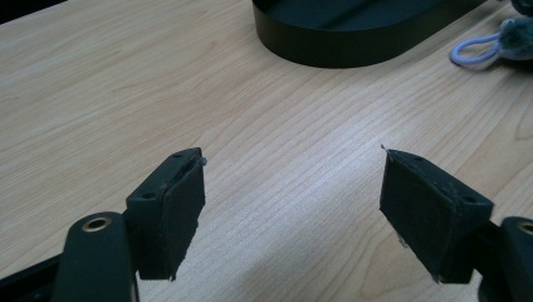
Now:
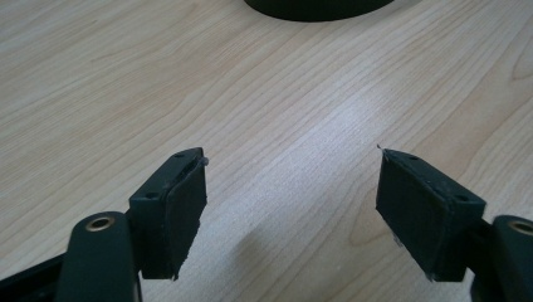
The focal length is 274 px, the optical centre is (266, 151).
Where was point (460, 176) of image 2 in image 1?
hidden
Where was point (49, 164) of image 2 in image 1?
[67, 192]
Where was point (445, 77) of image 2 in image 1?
[452, 132]
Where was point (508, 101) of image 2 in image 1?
[513, 160]
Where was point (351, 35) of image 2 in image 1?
[363, 84]
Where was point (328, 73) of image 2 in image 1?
[341, 120]
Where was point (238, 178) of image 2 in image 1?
[252, 220]
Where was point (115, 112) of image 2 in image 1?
[133, 144]
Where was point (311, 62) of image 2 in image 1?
[324, 108]
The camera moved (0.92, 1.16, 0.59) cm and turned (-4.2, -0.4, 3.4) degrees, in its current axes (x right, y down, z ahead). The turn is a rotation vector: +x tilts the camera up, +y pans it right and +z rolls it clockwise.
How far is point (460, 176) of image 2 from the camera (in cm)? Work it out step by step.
In image 1: hidden, so can't triangulate
Depth by eye ≈ 11.5 cm
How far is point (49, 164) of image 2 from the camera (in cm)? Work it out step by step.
In image 1: (67, 192)
Lens distortion: small
With the camera's turn undone = (67, 192) rotated by (4.2, 0.4, -3.4) degrees = (74, 183)
Parallax in x = 74 − 49 = 25 px
Pixels from centre = 74 − 266 = -192 px
Depth = (focal length × move right − pixels from centre × move ahead) / parallax = (274 × 0.92 − (-192) × 0.59) / 25 = (252.08 − (-113.28)) / 25 = 365.36 / 25 = 14.6 cm
